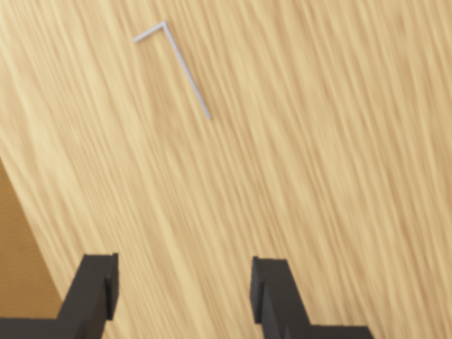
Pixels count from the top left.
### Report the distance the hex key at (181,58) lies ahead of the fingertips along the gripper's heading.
Approx. 27.0 centimeters.

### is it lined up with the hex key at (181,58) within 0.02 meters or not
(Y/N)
N

